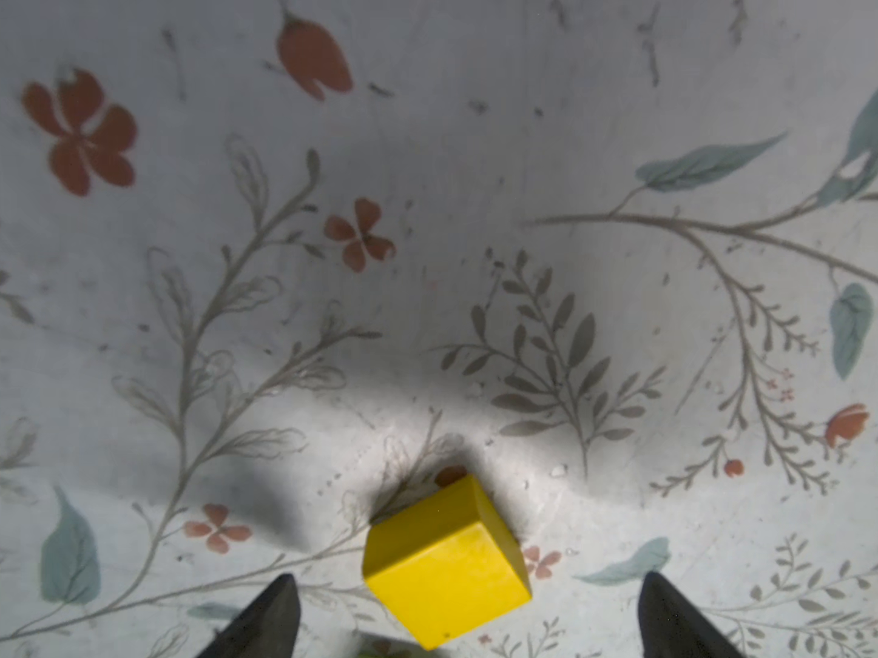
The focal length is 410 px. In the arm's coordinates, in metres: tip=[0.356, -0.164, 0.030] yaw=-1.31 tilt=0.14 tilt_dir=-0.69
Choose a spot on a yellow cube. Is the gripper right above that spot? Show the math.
Yellow cube: at (446, 567)
Going straight down, the gripper lands at: (463, 594)
Error right in the picture ≈ -0.004 m
Error up in the picture ≈ 0.008 m
Picture right, in the arm's axes = (cos(yaw), sin(yaw)) = (cos(-1.31), sin(-1.31)) = (0.258, -0.966)
Picture up, in the arm's axes = (-sin(yaw), cos(yaw)) = (0.966, 0.258)
Move = error right × picture right + error up × picture up = -0.004 × (0.258, -0.966) + 0.008 × (0.966, 0.258) = (0.007, 0.006) m
Target = tip + move = (0.356, -0.164) + (0.007, 0.006) = (0.363, -0.158) m
Distance to move = √(0.007² + 0.006²) = 0.009 m
Lined up (within 0.02 m)? 0.009 < 0.02, so yes
